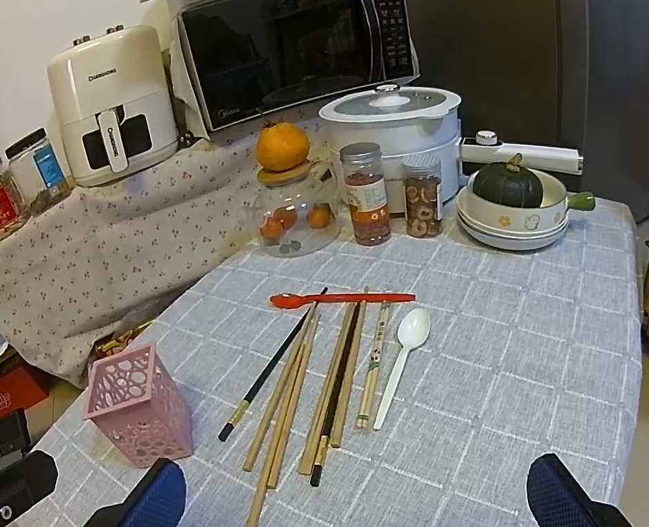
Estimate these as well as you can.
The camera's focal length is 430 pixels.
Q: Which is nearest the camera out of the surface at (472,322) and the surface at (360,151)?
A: surface at (472,322)
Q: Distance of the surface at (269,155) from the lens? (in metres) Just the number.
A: 0.606
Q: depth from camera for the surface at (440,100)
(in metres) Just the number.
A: 0.666
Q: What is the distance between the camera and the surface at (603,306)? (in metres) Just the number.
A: 0.447
